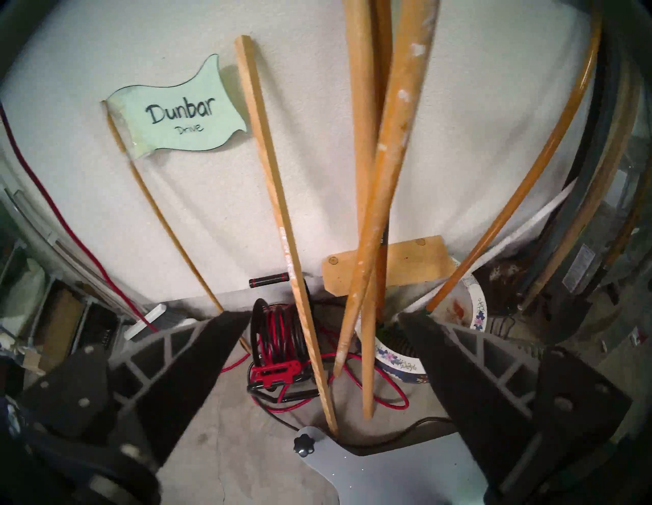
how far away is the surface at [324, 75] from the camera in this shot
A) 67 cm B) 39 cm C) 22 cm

B

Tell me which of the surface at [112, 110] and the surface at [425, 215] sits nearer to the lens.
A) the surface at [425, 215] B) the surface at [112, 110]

B

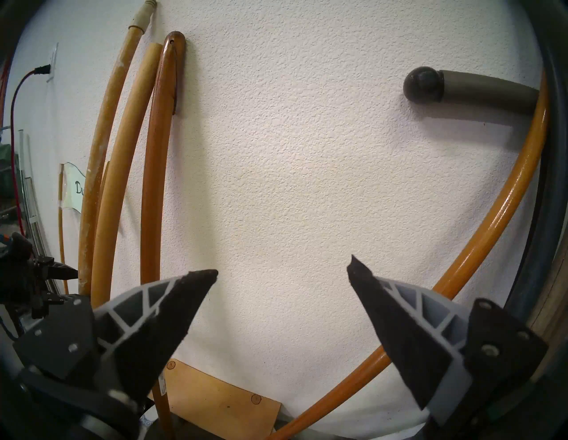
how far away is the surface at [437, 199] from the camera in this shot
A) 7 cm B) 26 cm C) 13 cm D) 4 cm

B

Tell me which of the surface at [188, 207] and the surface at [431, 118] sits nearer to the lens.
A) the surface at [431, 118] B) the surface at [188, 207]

A

